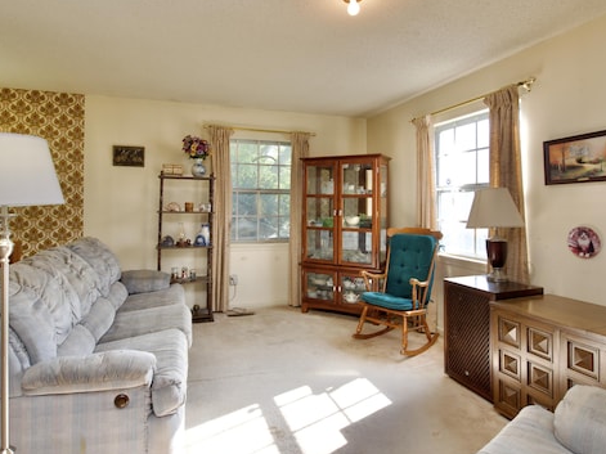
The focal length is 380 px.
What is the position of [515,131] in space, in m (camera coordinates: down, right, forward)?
(-0.74, 1.65, 3.03)

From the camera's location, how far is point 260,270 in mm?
4915

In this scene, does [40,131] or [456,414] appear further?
[40,131]

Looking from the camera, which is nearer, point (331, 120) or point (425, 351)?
point (425, 351)

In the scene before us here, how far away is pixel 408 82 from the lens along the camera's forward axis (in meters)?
3.87

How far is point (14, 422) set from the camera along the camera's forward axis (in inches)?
59.1

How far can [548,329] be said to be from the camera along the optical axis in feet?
7.03

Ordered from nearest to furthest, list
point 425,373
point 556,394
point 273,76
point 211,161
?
1. point 556,394
2. point 425,373
3. point 273,76
4. point 211,161

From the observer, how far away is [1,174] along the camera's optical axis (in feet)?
3.87

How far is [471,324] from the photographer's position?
2.71 metres

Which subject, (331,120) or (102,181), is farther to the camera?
(331,120)

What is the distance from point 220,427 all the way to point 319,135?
3888 mm

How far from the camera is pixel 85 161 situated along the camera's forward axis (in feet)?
13.6

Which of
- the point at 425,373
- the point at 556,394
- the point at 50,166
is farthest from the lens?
the point at 425,373

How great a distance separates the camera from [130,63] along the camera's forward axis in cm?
327

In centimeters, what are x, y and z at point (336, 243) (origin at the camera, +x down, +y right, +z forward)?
(20, 39, 456)

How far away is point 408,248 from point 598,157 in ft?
5.60

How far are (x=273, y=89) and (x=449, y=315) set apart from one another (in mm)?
2793

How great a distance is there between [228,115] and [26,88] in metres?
2.17

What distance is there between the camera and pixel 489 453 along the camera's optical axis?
4.26 ft

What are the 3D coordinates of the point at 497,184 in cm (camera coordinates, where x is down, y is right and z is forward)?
(-35, 157, 317)

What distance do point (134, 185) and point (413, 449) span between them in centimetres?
383

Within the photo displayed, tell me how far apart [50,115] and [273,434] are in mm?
3988
